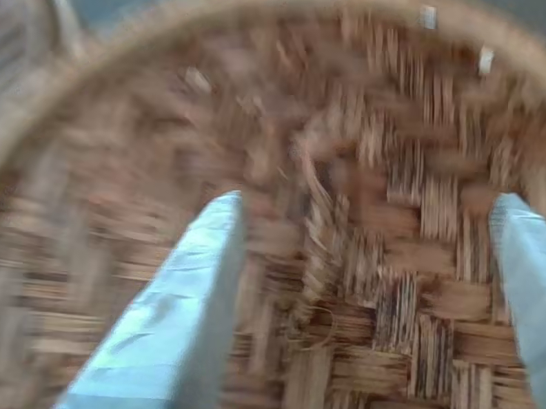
Q: The surface at (293, 56) or the surface at (540, 158), farther from camera?
A. the surface at (293, 56)
B. the surface at (540, 158)
A: A
Q: How far back from the surface at (480, 323) is the surface at (342, 187) along the optical axis?
A. 0.5 inches
B. 1.1 inches
A: B
Q: Estimate the distance between the camera and the lid seen at (387, 273).
A. 0.7 inches
B. 6.2 inches
C. 3.0 inches
D. 1.5 inches
A: B
Q: camera distance: the surface at (85, 113) less than the surface at (393, 146)?
A. Yes
B. No
A: B
Q: For this image, determine the depth of the surface at (294, 50).
A. 7.9 inches
B. 4.6 inches
A: A
Q: What is the Euclidean distance between the lid seen at (387, 273) and the surface at (393, 146)?
A. 1.5 inches
B. 2.1 inches
A: B
Q: Based on this photo, what's the distance between the surface at (342, 187) and the surface at (294, 50)?
A. 1.8 inches
B. 1.1 inches
C. 2.7 inches
D. 4.3 inches
A: C
